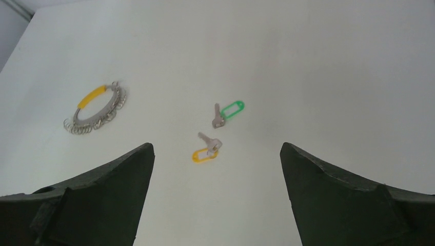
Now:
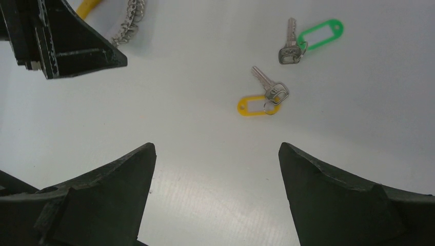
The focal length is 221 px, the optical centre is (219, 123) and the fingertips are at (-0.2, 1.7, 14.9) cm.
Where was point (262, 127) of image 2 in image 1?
[209, 167]
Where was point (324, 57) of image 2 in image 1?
[237, 120]
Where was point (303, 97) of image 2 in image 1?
[230, 144]
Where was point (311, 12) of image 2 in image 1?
[226, 98]
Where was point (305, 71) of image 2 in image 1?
[229, 130]
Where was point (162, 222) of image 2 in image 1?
out of view
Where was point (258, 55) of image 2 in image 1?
[200, 125]
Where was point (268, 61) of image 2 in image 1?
[206, 127]
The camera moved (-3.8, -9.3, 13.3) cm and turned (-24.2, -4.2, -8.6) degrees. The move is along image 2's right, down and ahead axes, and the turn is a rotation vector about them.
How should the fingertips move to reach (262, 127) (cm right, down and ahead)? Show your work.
In image 1: (209, 167)
Lens distortion: small
Corrected for the turn = (209, 167) rotated by (24.2, 4.2, 8.6) degrees = (226, 72)
Disparity in y = 72 - 127 = -55 px
Pixels from centre = 72 - 123 = -51 px
Depth = (focal length * move down - pixels from centre * move ahead) / disparity = (221 * (-9.3) - (-51) * 13.3) / (-55) = (-2055.3 - (-678.3)) / (-55) = -1377 / (-55) = 25.0 cm
Right of the camera = (x - centre x) * depth / focal length = (262 - 219) * 25.0 / 221 = 4.9 cm
Down from the camera = (y - centre y) * depth / focal length = (127 - 123) * 25.0 / 221 = 0.5 cm
From the fingertips = (right, down, depth) - fingertips = (4.9, 0.5, 25.0) - (-0.2, 1.7, 14.9) = (5.1, -1.2, 10.1) cm
Would the fingertips close on that exact spot? no
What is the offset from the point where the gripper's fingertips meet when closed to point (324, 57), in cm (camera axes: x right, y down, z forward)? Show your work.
In image 1: (237, 120)
Lens distortion: small
Corrected for the turn = (237, 120) rotated by (24.2, 4.2, 8.6) degrees = (264, 24)
Disparity in x = 264 - 324 = -60 px
Pixels from centre = 264 - 219 = 45 px
Depth = (focal length * move right - pixels from centre * move ahead) / disparity = (221 * (-3.8) - 45 * 13.3) / (-60) = (-839.8 - 598.5) / (-60) = -1438.3 / (-60) = 24.0 cm
Right of the camera = (x - centre x) * depth / focal length = (324 - 219) * 24.0 / 221 = 11.4 cm
Down from the camera = (y - centre y) * depth / focal length = (57 - 123) * 24.0 / 221 = -7.2 cm
From the fingertips = (right, down, depth) - fingertips = (11.4, -7.2, 24.0) - (-0.2, 1.7, 14.9) = (11.6, -8.9, 9.1) cm
Would the fingertips close on that exact spot? no
